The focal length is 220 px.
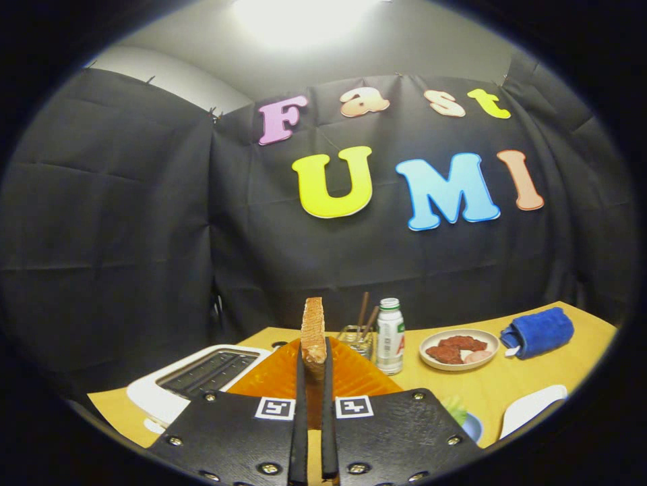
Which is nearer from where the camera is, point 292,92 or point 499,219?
point 499,219

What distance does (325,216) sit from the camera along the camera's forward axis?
799mm

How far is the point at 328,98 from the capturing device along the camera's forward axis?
33.69 inches

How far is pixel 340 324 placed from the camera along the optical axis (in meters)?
0.744

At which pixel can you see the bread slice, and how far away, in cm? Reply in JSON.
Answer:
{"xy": [314, 331], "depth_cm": 14.2}

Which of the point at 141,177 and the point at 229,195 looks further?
the point at 229,195

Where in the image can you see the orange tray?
(358, 378)

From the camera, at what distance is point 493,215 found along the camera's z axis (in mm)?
597

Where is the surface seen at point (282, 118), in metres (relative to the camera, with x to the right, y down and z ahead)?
(-0.191, -0.704, 0.908)

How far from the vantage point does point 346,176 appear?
2.594 ft

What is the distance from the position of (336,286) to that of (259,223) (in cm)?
41.5

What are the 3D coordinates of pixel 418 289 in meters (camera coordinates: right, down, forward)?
(0.321, 0.175, 0.681)

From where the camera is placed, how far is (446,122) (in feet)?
2.180

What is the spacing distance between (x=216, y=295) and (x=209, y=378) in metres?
0.847

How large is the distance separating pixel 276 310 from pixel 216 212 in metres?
0.574

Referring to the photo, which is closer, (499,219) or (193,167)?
(499,219)

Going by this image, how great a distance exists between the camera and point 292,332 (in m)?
0.714

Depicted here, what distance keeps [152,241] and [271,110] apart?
0.923 m

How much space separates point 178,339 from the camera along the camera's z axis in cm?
68.6
